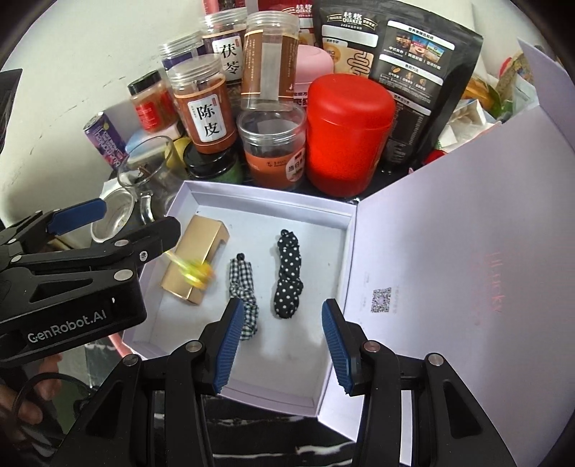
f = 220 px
**Question:** The spot at (116, 273): more than 0.1 meters from the lens or not? Yes or no?
**Answer:** No

**Question:** Depth to the spot at (155, 288), please. Measure in metres.
**Answer:** 0.240 meters

**Question:** distance the spot at (155, 288) and the spot at (449, 171)
Measure in metres.
**Answer:** 0.326 meters

**Question:** Which is nearer in depth, the spot at (449, 171) or the spot at (345, 100)?
**Answer:** The spot at (449, 171)

